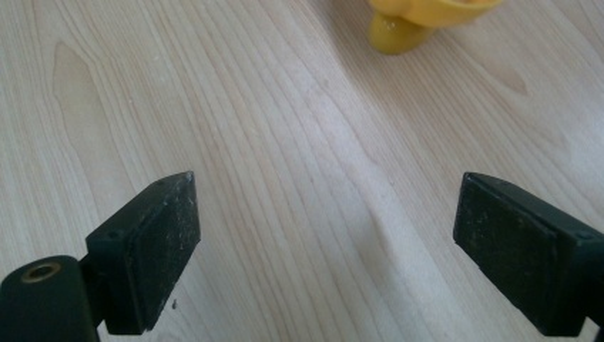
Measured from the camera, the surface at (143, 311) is 6.5 cm away.
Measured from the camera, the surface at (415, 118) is 16.4 cm away.
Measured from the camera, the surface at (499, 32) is 17.7 cm away.
